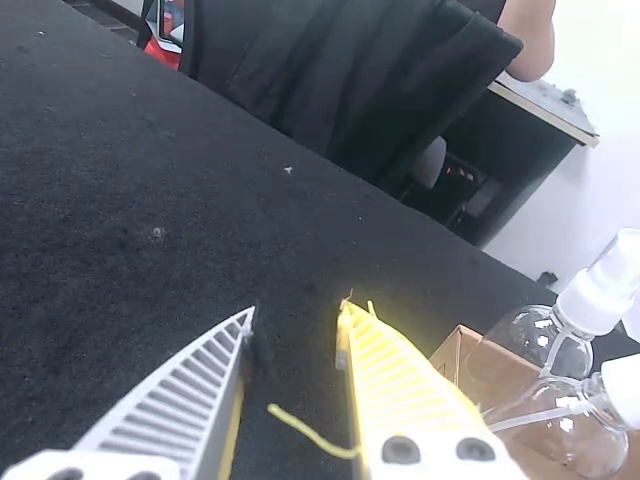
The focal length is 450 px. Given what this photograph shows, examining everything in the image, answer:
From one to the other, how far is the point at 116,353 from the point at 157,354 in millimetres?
18

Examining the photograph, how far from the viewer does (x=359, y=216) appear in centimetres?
38.6

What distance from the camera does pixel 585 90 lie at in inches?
50.37

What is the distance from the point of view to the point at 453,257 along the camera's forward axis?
39.9 centimetres

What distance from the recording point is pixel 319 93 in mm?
517

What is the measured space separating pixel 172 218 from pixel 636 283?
0.24m

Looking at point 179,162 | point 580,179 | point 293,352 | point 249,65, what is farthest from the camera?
point 580,179

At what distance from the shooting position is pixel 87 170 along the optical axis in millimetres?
291

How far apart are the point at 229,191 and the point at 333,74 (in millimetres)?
240

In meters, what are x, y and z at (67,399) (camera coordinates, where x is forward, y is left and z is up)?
(0.190, 0.100, -0.068)

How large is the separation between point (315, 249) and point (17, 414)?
0.661 ft

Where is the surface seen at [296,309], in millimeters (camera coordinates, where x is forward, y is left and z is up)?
(279, 7, -46)

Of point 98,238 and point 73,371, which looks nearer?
point 73,371

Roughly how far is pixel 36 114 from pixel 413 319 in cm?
29.4

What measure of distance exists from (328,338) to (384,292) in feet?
0.23

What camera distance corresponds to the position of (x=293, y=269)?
11.97 inches

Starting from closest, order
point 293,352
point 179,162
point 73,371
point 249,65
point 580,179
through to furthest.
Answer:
point 73,371, point 293,352, point 179,162, point 249,65, point 580,179

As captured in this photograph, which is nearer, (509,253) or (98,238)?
(98,238)

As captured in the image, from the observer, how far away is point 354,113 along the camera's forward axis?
0.53m

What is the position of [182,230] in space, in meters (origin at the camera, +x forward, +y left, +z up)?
(0.288, 0.080, 0.003)

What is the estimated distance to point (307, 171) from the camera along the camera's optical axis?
0.40 meters

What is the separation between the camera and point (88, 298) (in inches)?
8.95

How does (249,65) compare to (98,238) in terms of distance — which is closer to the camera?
(98,238)
